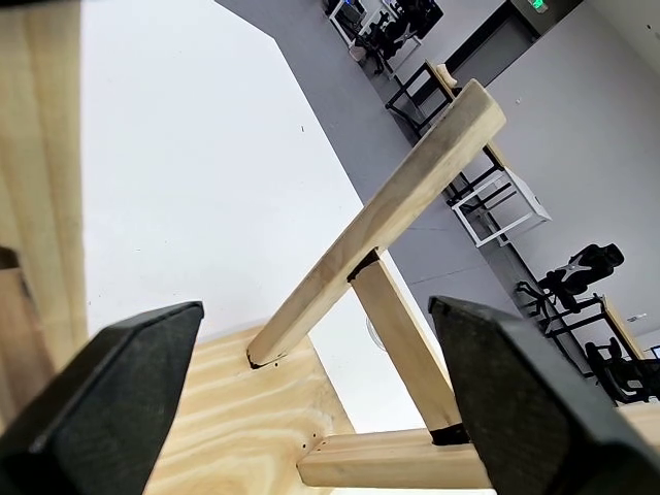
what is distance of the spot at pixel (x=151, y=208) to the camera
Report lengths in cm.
That's 25.6 centimetres.
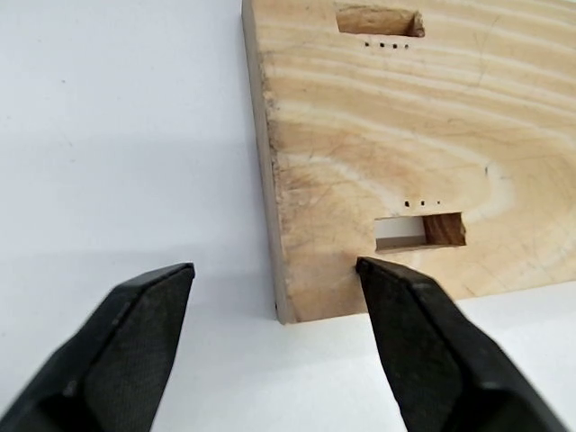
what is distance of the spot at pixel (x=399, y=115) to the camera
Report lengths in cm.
That's 11.0 centimetres.
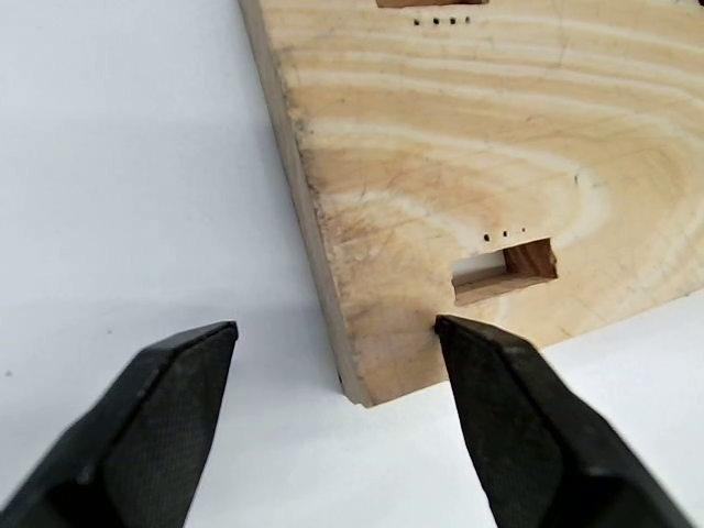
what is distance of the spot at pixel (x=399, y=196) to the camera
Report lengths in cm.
That's 9.7 centimetres.
